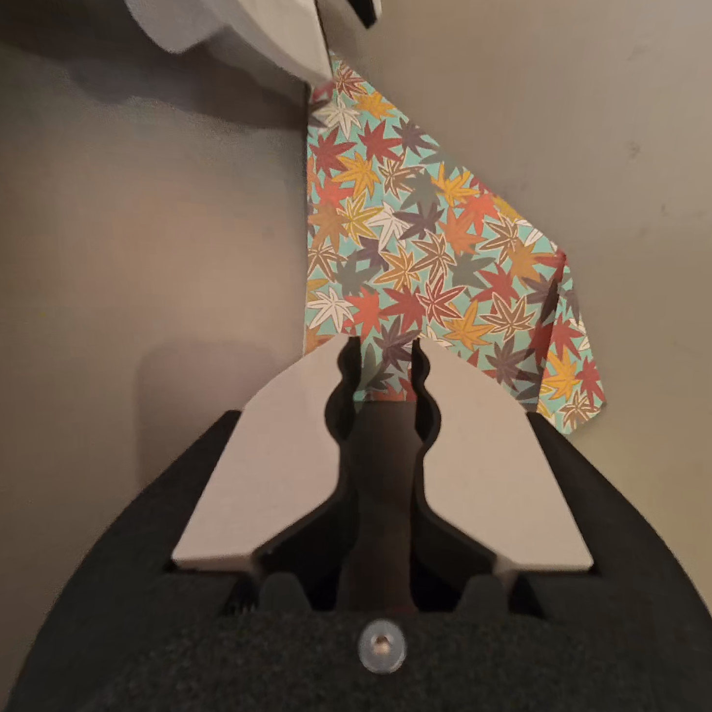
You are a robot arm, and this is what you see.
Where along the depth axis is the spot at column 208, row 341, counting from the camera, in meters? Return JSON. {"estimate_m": 0.155}
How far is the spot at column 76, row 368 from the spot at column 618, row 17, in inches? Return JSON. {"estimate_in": 10.4}
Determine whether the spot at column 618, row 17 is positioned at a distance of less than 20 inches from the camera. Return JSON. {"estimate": true}
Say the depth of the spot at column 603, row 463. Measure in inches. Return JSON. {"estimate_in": 5.1}
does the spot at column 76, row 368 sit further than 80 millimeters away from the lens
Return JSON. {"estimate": true}
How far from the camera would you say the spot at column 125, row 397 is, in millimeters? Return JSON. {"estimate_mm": 153}
